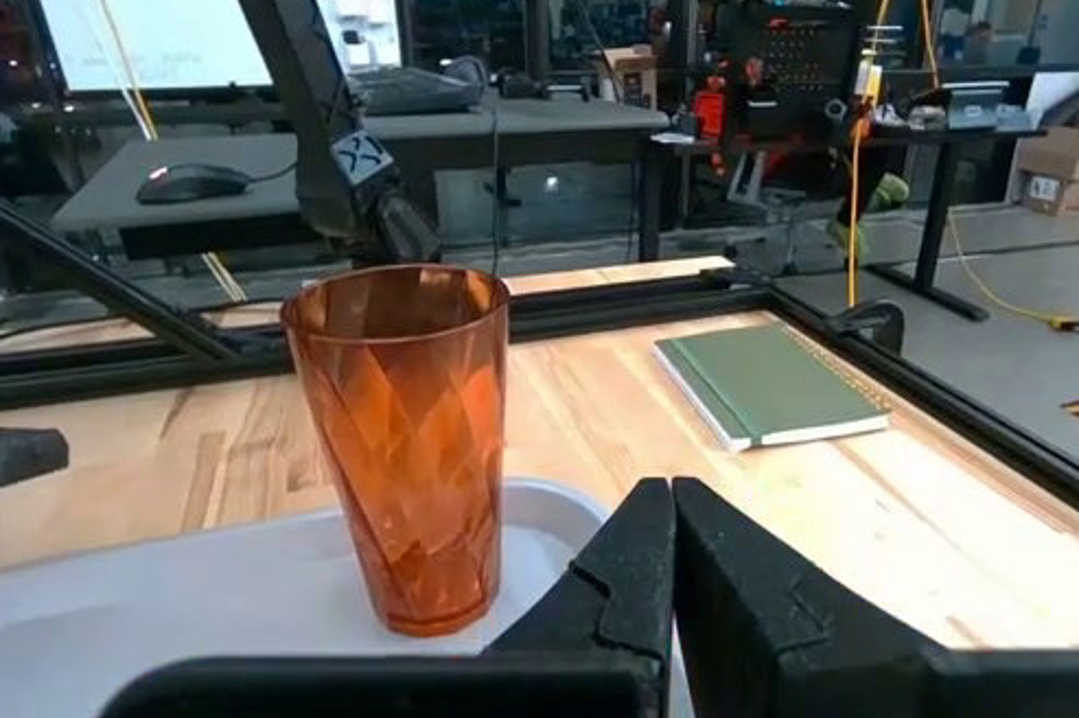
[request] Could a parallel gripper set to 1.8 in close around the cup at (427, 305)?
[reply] Nope.
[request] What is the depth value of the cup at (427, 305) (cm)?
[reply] About 32.7 cm.
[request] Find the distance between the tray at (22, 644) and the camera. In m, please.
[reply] About 0.323 m.
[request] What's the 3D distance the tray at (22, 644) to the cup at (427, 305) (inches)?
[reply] About 9.5 in.
